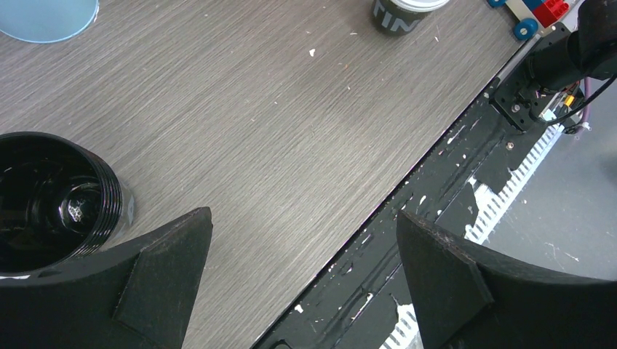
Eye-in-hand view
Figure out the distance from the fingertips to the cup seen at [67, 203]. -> 0.243 m, roughly.
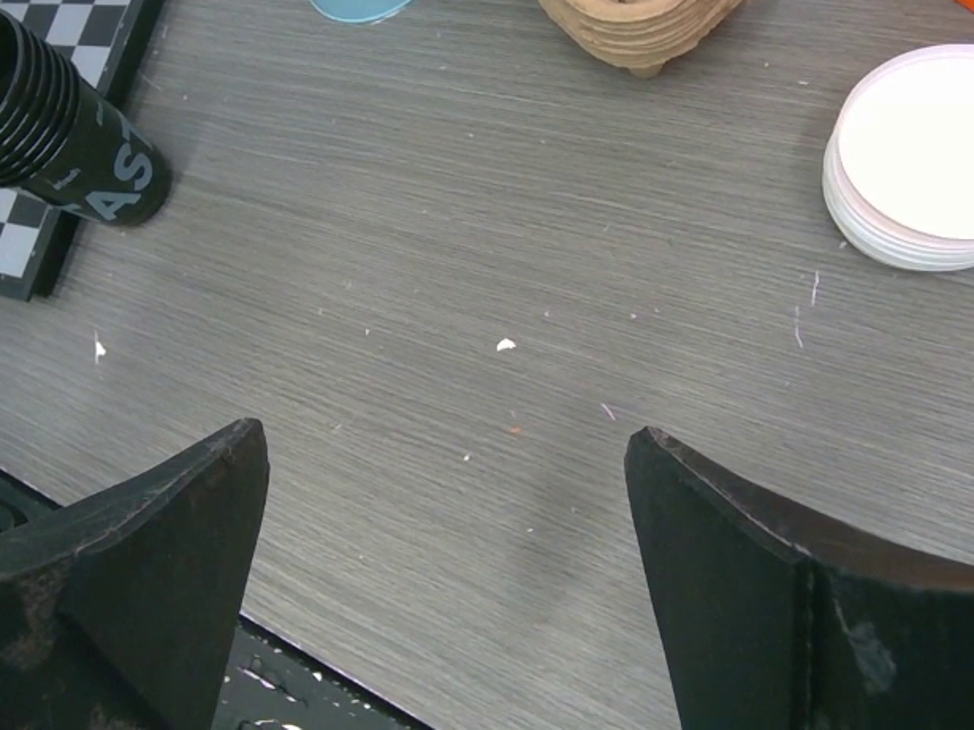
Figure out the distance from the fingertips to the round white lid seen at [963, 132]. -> 0.272 m, roughly.
